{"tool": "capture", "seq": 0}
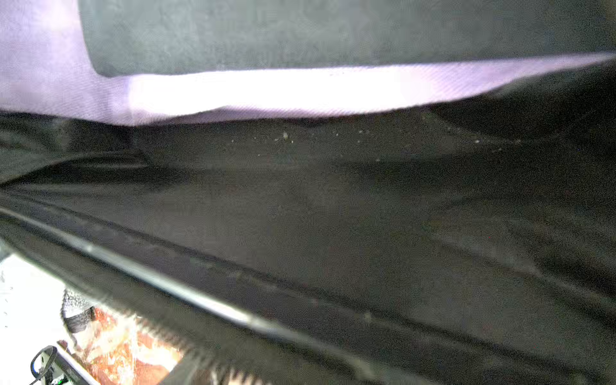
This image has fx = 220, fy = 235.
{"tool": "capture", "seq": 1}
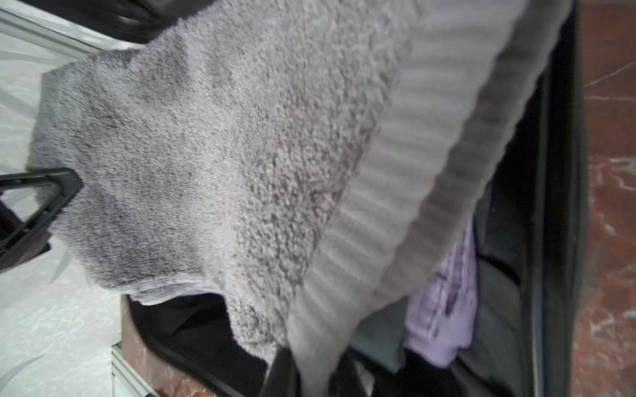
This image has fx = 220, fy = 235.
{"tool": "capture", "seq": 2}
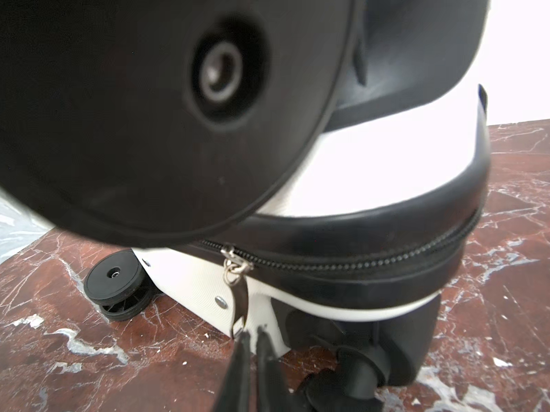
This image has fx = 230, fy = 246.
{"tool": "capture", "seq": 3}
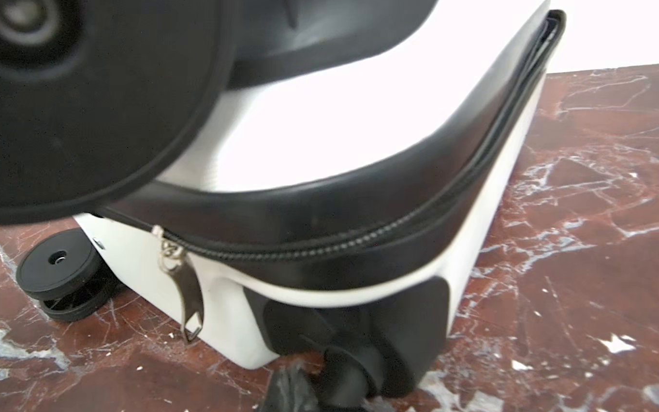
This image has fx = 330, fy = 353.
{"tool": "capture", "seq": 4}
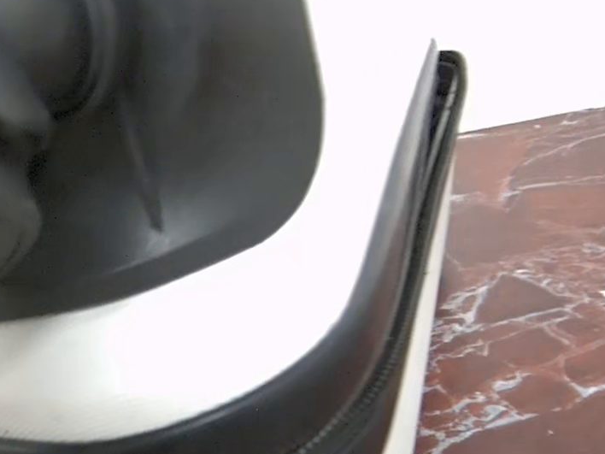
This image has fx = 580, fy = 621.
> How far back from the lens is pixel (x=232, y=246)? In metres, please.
Roughly 0.105 m
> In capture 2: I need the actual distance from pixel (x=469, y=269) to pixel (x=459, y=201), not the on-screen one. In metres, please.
Roughly 0.196 m
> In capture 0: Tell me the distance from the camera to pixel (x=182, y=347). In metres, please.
Roughly 0.068 m
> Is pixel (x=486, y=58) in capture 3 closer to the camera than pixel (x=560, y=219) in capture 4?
Yes
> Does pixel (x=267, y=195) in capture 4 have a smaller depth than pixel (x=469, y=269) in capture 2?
Yes
